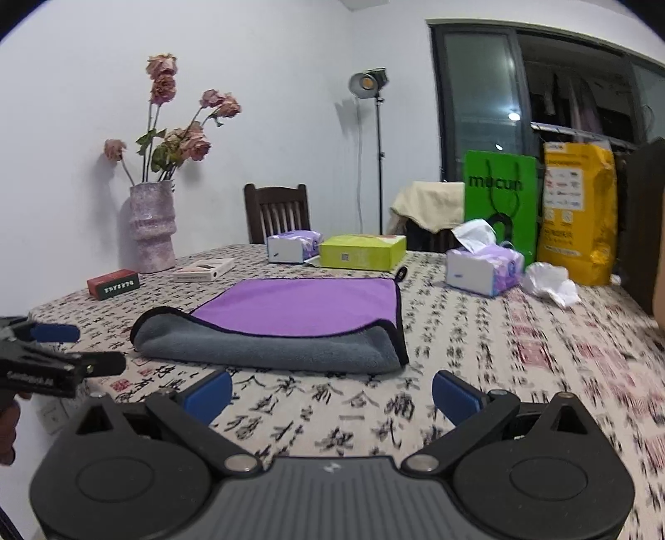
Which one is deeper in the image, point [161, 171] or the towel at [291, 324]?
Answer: Point [161, 171]
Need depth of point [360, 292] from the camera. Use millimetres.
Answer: Approximately 483 mm
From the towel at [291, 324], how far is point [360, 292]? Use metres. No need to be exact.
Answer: Approximately 0.15 m
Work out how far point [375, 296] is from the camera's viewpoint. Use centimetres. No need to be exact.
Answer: Approximately 47 cm
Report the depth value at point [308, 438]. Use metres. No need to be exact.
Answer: Approximately 0.19 m
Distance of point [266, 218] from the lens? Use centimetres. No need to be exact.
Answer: Approximately 128 cm
